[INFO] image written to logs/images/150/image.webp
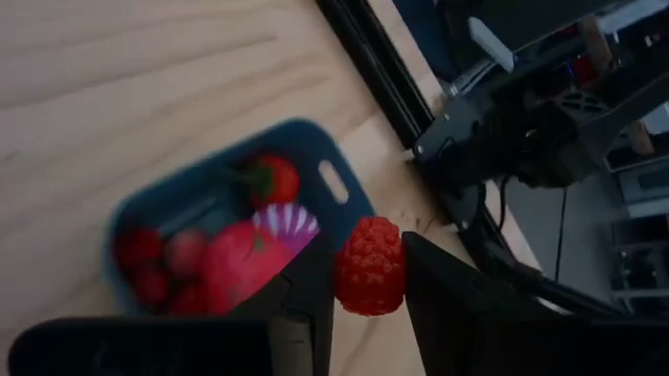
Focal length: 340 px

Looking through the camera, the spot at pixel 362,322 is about 28.6 cm away.
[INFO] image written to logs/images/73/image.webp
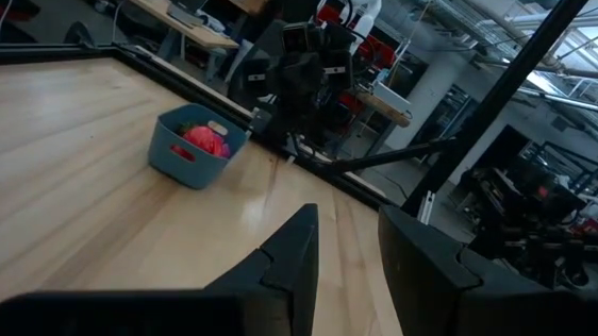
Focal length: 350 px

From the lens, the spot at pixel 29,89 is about 44.6 cm away.
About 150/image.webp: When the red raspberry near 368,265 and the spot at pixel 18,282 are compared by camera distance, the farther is the spot at pixel 18,282.
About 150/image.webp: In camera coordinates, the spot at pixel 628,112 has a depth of 30.2 cm.
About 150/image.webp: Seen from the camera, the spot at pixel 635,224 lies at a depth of 451.4 cm.
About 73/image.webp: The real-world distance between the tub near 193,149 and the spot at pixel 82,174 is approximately 11.7 cm.
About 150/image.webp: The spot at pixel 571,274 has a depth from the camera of 327.0 cm.
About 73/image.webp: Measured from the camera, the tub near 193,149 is 42.8 cm away.
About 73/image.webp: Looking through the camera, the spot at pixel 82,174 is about 36.8 cm away.
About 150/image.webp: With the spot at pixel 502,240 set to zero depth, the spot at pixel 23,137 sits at -31.9 cm.
